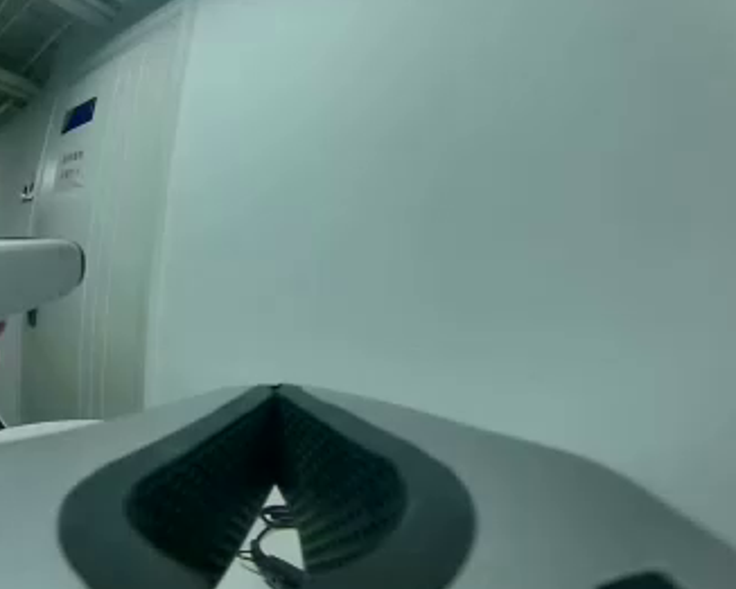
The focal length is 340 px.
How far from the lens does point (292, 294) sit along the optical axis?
2.026ft

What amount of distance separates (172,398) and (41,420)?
72.9 centimetres

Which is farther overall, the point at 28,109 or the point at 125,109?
the point at 28,109

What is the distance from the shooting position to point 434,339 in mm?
561

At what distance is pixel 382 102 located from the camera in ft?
1.851

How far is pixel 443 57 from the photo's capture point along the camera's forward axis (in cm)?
53.2

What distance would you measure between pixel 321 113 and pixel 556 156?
0.422 m

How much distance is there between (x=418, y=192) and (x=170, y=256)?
56.0 centimetres

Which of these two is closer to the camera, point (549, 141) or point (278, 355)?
point (549, 141)

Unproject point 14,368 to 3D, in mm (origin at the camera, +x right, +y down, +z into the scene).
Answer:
(-1327, 383, 905)

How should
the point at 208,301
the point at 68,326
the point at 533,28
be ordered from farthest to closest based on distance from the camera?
1. the point at 68,326
2. the point at 208,301
3. the point at 533,28

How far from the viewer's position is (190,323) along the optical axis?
67.6cm

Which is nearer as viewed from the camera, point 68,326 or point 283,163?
point 283,163

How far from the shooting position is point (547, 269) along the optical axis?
20.33 inches

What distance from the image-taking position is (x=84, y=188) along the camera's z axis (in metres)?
0.782

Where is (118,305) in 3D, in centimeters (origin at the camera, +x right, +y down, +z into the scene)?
(-63.4, 5.6, 73.9)

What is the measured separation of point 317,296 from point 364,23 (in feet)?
1.841

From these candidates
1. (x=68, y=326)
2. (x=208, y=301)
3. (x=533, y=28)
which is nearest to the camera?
(x=533, y=28)

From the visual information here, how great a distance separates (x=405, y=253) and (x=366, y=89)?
0.319 meters

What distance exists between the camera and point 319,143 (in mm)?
596

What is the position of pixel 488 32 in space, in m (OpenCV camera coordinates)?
(0.246, -0.451, 0.509)

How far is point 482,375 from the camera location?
54.6cm

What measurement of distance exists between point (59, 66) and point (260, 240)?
1.452m
